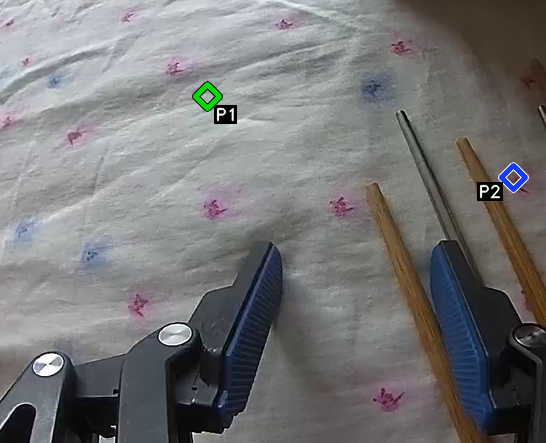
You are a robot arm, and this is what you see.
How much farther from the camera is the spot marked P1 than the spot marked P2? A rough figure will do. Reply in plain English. Along the optical axis, the spot marked P1 lies beyond the spot marked P2 by 29mm.
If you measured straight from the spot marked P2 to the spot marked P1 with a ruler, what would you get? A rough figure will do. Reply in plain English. Measured in 3D, the distance from the spot marked P2 to the spot marked P1 is 108mm.
